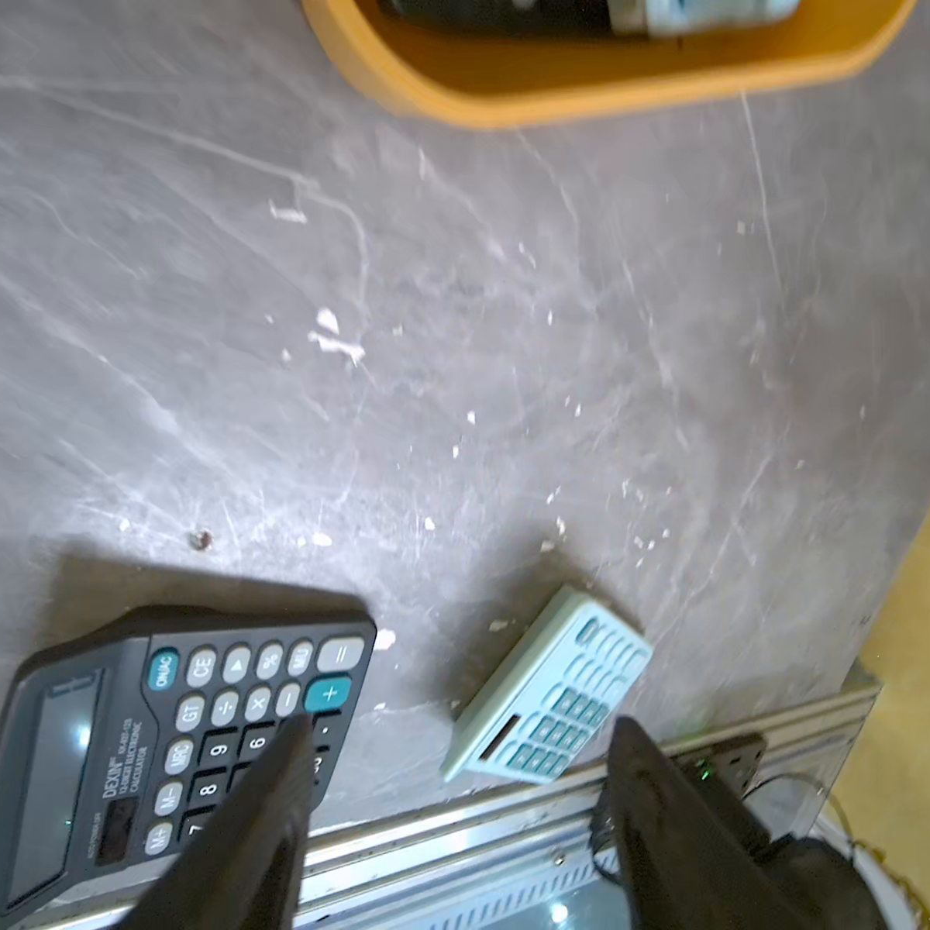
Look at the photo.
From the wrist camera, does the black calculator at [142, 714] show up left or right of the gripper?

Left, no doubt.

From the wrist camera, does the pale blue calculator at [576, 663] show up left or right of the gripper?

Right, no doubt.

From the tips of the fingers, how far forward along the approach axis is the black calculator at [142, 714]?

8.0 centimetres or so.

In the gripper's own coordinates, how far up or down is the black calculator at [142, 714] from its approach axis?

Go 9.6 centimetres down.

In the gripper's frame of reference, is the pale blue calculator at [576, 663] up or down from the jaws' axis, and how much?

Shift 16.3 centimetres down.

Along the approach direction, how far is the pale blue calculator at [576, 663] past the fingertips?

16.6 centimetres from the fingertips.

